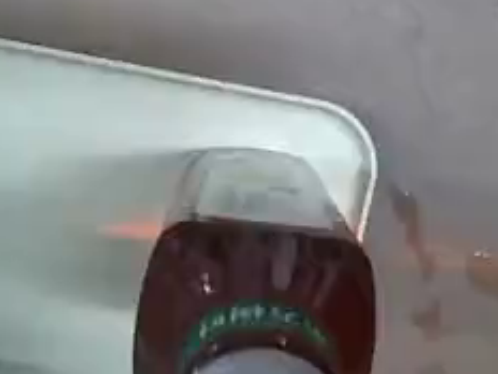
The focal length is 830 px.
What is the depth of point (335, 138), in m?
0.418
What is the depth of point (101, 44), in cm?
40.5
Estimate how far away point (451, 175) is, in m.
0.426
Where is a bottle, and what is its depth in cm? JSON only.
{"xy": [256, 319], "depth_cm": 20.6}
